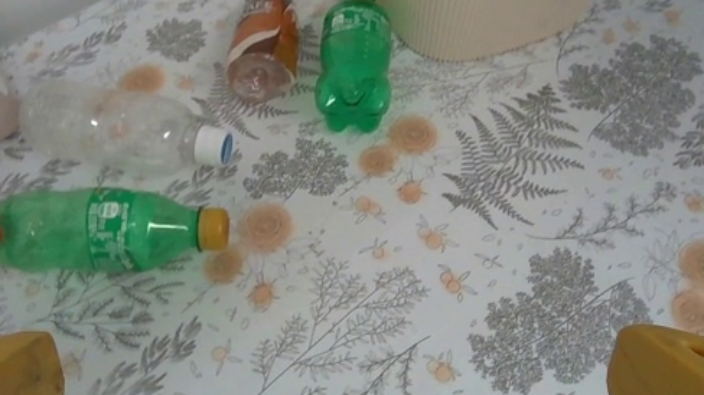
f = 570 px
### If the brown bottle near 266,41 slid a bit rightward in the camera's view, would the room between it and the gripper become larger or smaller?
smaller

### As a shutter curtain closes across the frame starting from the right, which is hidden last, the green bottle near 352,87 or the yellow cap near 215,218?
the yellow cap

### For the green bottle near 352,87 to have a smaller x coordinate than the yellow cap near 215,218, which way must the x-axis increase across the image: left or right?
left

